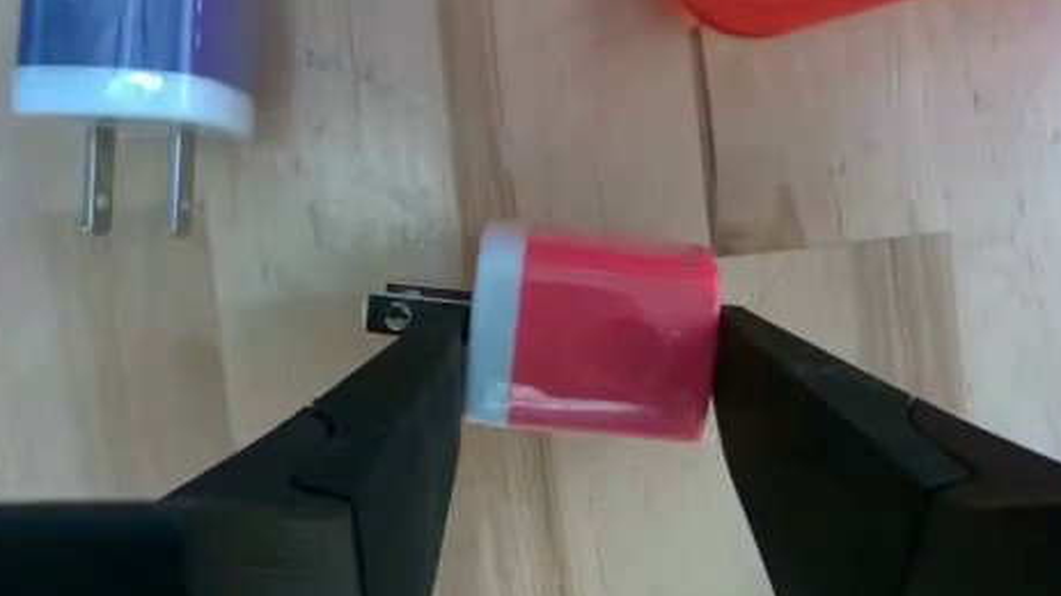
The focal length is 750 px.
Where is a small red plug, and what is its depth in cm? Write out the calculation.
Position in the image: (590, 331)
Opposite edges: (584, 433), (602, 236)
Apparent span = sqrt((602 - 584)**2 + (433 - 236)**2) = 198 px
Real span ~ 2.8 cm
Depth = focal length * real span / apparent span = 750 * 2.8 / 198 = 10.6 cm
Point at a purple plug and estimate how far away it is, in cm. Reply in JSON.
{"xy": [134, 1], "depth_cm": 10.2}
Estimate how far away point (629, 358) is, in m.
0.105
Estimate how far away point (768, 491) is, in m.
0.086
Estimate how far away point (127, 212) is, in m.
0.131
